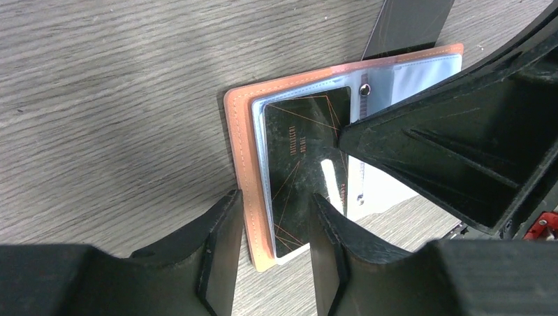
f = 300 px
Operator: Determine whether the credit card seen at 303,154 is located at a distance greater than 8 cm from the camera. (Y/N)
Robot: Y
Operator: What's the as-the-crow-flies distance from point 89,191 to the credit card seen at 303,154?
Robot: roughly 9.7 cm
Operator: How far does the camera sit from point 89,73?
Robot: roughly 10.3 cm
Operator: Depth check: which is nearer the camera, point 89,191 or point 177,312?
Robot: point 177,312
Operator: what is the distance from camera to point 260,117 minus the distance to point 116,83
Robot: roughly 3.0 cm
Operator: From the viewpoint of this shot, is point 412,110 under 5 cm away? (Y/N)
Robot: N
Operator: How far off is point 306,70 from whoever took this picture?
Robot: roughly 14.7 cm
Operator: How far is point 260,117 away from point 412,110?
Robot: roughly 6.6 cm
